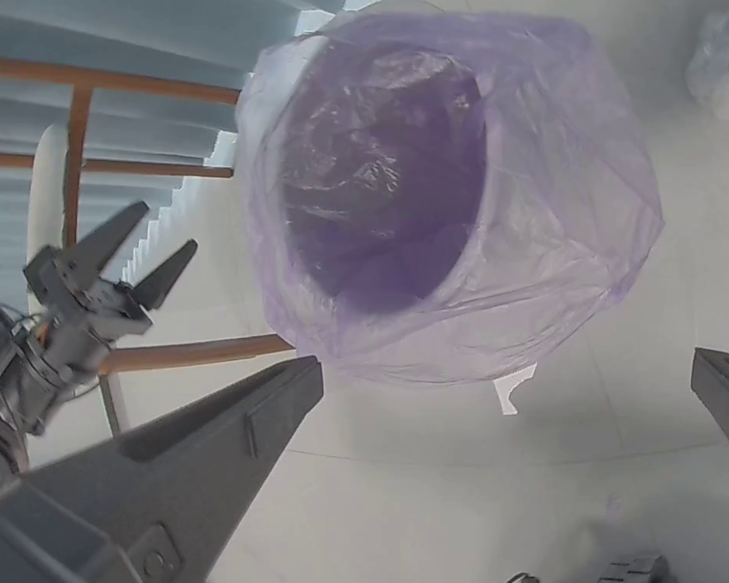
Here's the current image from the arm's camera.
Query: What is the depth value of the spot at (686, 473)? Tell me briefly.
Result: Roughly 33.4cm.
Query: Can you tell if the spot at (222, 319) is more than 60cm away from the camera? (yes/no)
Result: Yes
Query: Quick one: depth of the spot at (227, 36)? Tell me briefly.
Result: Around 63.6cm.
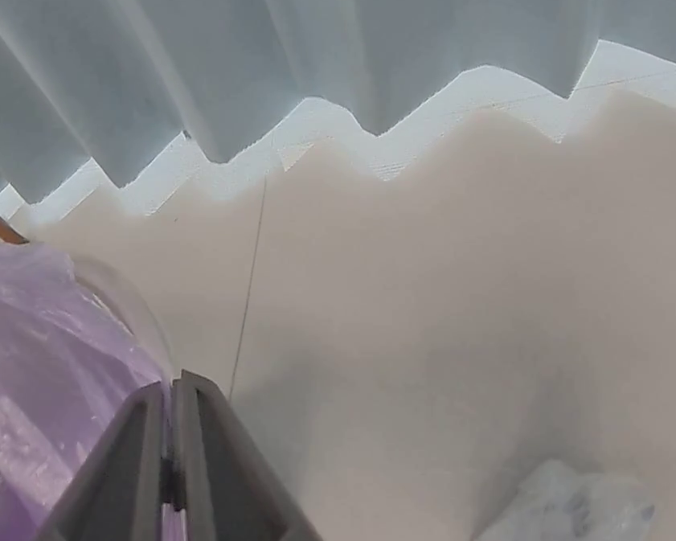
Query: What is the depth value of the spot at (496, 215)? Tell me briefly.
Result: Roughly 41.0cm.
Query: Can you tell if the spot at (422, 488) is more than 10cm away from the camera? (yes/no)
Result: Yes
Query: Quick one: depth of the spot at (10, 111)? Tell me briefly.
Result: Around 44.8cm.
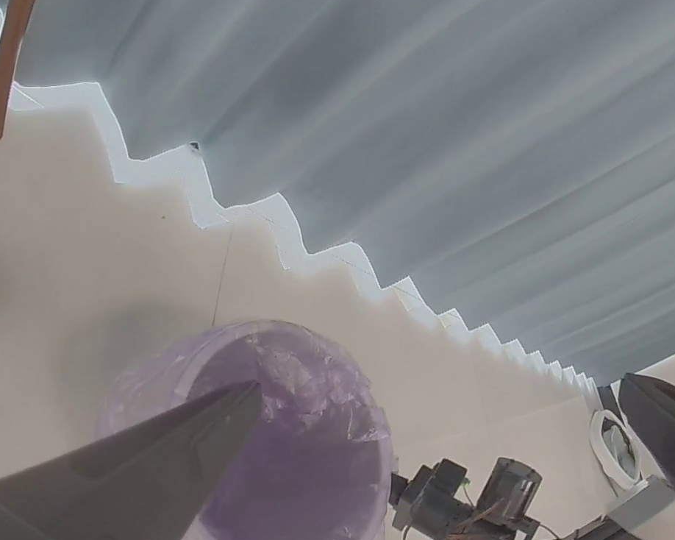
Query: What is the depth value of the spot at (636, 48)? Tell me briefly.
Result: Roughly 35.3cm.
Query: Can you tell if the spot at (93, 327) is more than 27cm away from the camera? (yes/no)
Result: Yes
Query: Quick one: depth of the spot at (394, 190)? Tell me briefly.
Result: Around 62.5cm.
